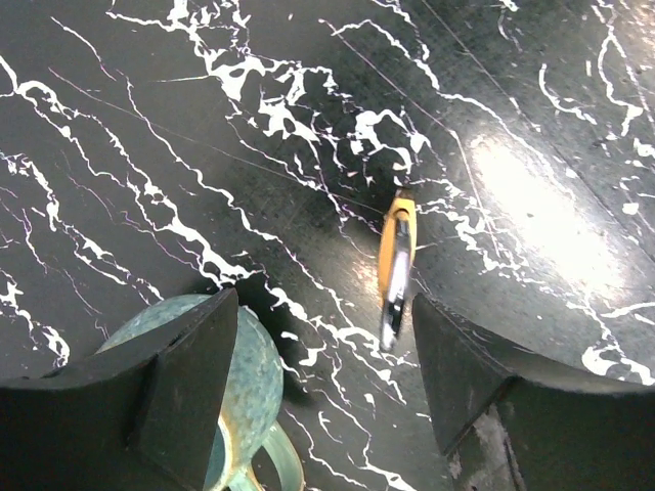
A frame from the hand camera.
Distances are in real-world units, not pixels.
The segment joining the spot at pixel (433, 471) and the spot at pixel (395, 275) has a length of 0.204 m.
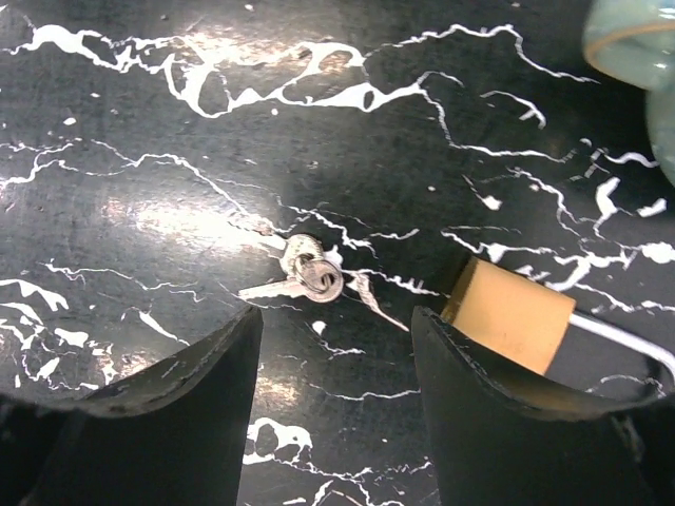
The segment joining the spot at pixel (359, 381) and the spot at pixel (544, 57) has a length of 0.155 m.
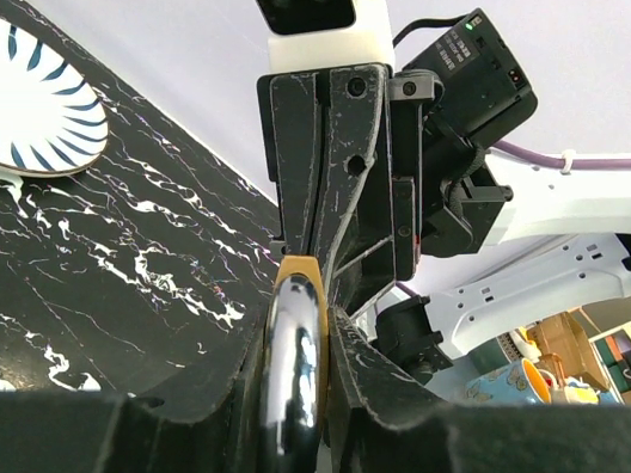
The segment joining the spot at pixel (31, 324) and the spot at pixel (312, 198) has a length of 0.277 m.
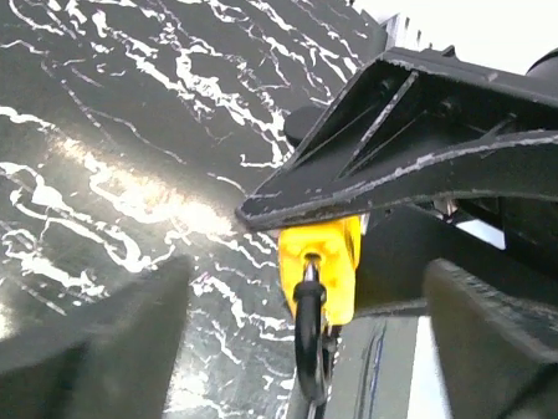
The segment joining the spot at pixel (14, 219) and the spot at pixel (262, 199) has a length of 0.239 m.
